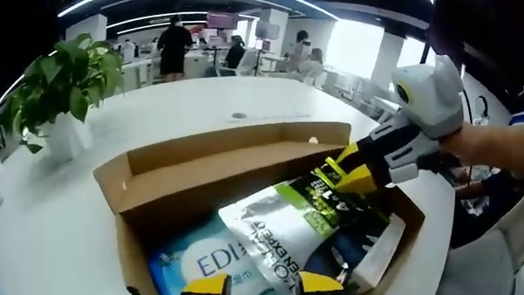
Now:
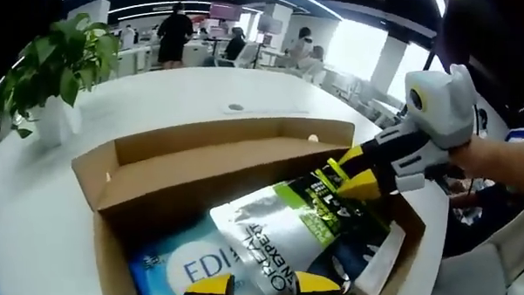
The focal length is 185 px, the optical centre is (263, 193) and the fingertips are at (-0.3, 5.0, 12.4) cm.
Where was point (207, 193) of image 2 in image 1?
[216, 194]
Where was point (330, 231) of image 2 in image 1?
[328, 224]
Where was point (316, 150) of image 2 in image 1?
[315, 151]
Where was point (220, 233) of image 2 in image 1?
[228, 230]
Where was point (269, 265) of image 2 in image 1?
[272, 256]
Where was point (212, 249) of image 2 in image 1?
[222, 244]
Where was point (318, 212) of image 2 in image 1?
[317, 207]
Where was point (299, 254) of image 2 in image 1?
[300, 246]
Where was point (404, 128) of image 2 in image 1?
[397, 123]
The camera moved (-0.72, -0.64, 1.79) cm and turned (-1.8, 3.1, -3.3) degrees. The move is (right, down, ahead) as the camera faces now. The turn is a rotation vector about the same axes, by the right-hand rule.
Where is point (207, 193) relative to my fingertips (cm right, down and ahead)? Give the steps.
Match in image 1: (216, 194)
Lens distortion: small
With the camera's turn undone = (216, 194) rotated by (1.8, -3.1, 3.3) degrees = (205, 185)
Shift in y = 185 - 193 = -8 px, too small to triangulate
Estimated depth ≈ 14.2 cm
Right of the camera ≈ -4.5 cm
Down from the camera ≈ 0.0 cm
From the fingertips = (right, down, depth) - fingertips = (-4.5, 0.0, 14.2) - (-0.3, 5.0, 12.4) = (-4.2, -5.0, 1.8) cm
Between the fingers? no
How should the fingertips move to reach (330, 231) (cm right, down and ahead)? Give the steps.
Match in image 1: (328, 224)
Lens distortion: small
With the camera's turn undone = (328, 224) rotated by (1.8, -3.1, 3.3) degrees = (315, 221)
Shift in x = 315 - 330 = -15 px
Pixels from centre = 315 - 263 = 52 px
Depth = (focal length · move right - pixels from centre · move ahead) / shift = (185 · (-0.72) - 52 · 1.79) / (-15) = (-133.2 - 93.08) / (-15) = -226.28 / (-15) = 15.1 cm
Right of the camera ≈ 5.7 cm
Down from the camera ≈ 3.3 cm
From the fingertips = (right, down, depth) - fingertips = (5.7, 3.3, 15.1) - (-0.3, 5.0, 12.4) = (6.0, -1.7, 2.7) cm
Between the fingers? no
